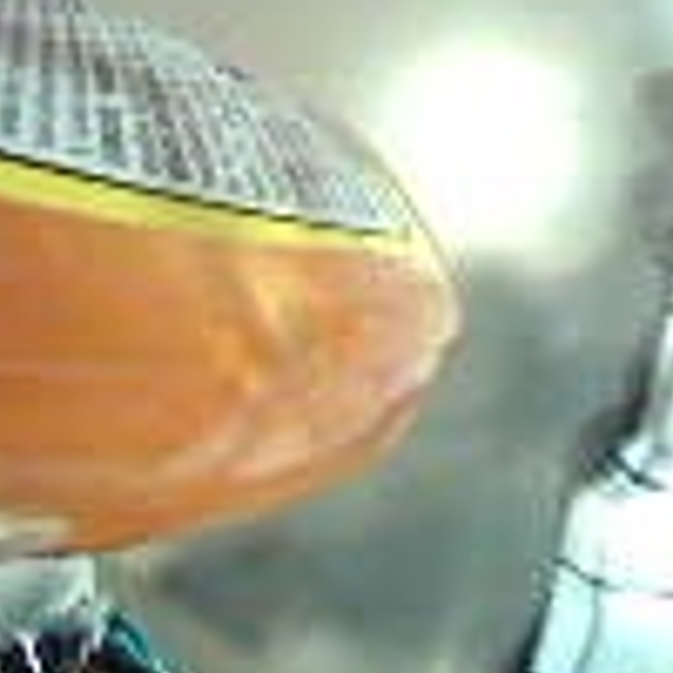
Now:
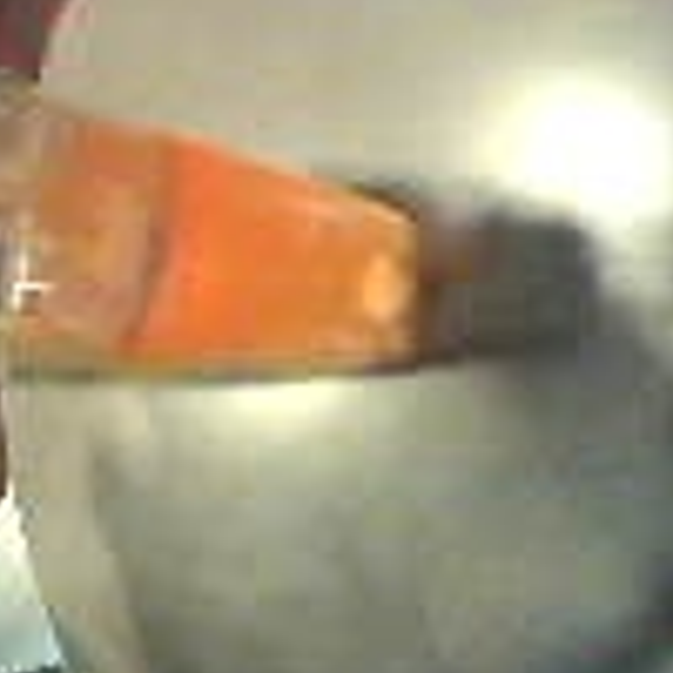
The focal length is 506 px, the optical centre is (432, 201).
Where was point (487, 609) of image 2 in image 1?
[380, 453]
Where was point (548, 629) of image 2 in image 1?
[413, 462]
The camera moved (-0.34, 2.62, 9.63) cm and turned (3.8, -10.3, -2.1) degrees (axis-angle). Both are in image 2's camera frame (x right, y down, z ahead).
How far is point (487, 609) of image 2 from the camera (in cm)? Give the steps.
In image 1: (380, 453)
Lens distortion: too large to triangulate
Depth by eye ≈ 9.2 cm
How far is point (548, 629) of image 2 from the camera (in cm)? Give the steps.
In image 1: (413, 462)
Lens distortion: too large to triangulate
Depth by eye ≈ 8.7 cm
